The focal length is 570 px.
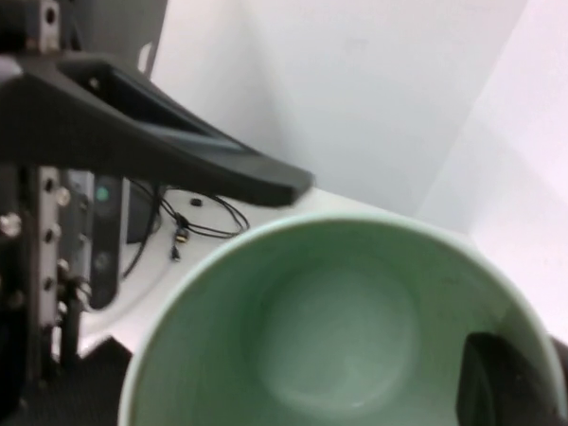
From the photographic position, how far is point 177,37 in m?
0.904

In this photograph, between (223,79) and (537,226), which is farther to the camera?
(223,79)

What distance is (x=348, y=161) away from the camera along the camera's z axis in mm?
977

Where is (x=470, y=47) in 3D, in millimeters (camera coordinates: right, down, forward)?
(276, -246, 862)

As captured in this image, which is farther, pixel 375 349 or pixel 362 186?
pixel 362 186

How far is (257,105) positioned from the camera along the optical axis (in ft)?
3.098

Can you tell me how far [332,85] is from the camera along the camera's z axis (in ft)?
2.990

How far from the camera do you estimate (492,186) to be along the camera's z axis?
33.39 inches

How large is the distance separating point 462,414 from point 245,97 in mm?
863

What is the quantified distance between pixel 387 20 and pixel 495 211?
0.322 m

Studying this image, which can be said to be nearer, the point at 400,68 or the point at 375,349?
the point at 375,349

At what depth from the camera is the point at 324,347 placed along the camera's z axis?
6.39 inches

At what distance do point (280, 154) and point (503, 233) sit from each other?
1.249 ft

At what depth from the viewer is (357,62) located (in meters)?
0.890

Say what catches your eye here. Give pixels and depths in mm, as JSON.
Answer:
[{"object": "cup", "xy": [332, 333], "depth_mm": 162}]

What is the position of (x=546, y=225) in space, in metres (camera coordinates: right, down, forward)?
(0.334, 0.016, 0.738)

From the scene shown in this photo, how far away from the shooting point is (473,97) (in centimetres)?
90.0

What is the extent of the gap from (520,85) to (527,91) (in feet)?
0.067
